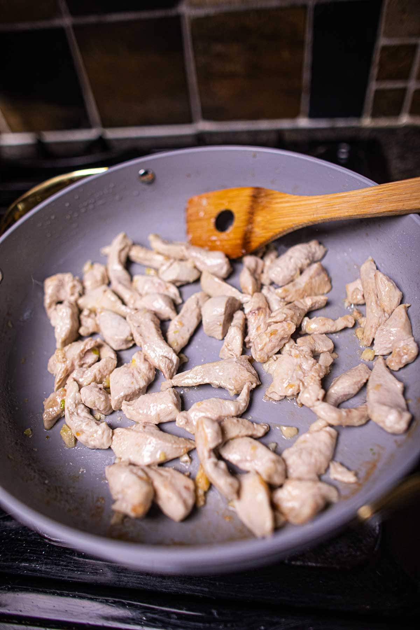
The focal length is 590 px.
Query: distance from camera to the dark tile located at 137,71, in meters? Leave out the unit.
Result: 0.506
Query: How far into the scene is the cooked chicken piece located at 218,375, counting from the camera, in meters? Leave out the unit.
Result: 0.372
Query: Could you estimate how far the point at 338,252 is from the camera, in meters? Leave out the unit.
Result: 0.429
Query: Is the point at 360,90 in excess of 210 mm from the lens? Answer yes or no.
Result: Yes
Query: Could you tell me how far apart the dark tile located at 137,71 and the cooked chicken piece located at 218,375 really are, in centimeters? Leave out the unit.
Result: 29.1
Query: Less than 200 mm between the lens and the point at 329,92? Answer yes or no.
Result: No
